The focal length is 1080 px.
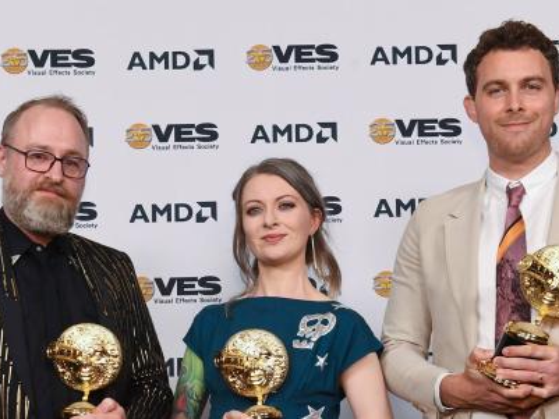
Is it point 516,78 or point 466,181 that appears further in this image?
point 466,181

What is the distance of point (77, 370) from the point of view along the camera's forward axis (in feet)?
7.55

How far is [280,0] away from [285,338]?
1419mm

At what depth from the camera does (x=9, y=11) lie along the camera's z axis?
359 cm

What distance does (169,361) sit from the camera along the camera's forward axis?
3500 millimetres

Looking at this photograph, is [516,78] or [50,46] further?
[50,46]

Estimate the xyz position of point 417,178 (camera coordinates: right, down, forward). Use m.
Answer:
(0.44, -0.10, 3.48)

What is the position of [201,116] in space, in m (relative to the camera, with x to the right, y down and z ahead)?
(-0.25, -0.30, 3.53)

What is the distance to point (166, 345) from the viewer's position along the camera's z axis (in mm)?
3506

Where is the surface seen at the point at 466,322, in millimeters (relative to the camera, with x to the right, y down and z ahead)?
(404, 244, 2341)

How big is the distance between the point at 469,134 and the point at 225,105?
31.4 inches

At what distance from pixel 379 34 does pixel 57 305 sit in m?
1.52

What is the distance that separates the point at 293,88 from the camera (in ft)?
11.6

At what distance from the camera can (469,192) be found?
253 cm

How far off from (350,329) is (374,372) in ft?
0.39

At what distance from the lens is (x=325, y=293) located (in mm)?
3033

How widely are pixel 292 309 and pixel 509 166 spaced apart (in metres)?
0.62

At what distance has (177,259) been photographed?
11.5 feet

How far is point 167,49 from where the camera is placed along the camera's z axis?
3.56 m

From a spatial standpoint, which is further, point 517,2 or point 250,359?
point 517,2

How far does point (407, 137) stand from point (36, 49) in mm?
1250
